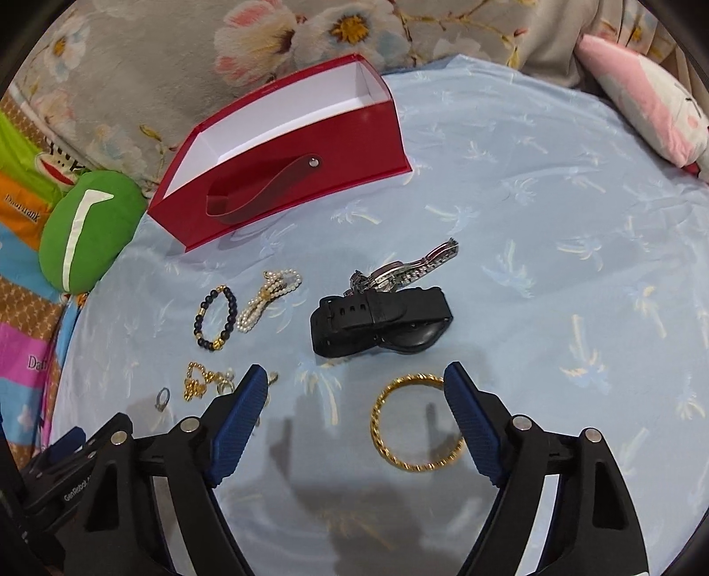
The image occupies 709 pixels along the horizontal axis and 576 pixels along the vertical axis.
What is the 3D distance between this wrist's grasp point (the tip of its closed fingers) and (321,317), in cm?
5.0

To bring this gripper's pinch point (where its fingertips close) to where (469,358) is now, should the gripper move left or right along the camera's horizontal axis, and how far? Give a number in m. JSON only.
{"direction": "right", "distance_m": 0.070}

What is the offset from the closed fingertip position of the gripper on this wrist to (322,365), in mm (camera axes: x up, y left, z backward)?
(-11, 25, -57)

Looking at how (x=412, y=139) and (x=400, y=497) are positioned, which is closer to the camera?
(x=400, y=497)

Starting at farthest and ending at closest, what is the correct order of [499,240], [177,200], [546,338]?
[177,200]
[499,240]
[546,338]

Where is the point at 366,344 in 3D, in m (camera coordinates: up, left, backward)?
(-0.030, -0.007, -0.179)

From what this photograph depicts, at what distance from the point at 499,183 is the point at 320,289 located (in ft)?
0.685

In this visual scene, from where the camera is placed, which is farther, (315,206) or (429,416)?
(315,206)

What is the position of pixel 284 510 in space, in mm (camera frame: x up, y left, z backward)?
(-137, 46, -134)

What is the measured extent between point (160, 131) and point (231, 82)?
0.205m

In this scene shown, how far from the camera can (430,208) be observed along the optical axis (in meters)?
0.243

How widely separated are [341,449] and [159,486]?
7.49 inches

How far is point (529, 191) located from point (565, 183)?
5.6 centimetres

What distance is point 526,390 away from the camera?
137 millimetres

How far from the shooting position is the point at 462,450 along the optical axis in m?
0.131

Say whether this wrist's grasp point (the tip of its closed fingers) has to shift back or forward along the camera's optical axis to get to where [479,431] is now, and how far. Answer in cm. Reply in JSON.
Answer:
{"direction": "back", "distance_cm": 5.3}

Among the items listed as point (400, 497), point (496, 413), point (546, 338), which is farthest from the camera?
point (546, 338)

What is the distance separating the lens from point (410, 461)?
0.136 meters

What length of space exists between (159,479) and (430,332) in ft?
0.885

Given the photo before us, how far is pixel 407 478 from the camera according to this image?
131 millimetres

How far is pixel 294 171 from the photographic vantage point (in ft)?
0.855

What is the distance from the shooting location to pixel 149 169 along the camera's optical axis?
49.5cm

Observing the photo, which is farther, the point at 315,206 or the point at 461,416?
the point at 315,206

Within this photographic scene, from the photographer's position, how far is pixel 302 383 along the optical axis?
18.3cm

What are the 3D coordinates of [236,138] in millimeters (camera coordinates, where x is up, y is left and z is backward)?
(304, 229, -425)

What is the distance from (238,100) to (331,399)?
1.611 ft

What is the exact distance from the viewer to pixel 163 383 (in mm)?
221
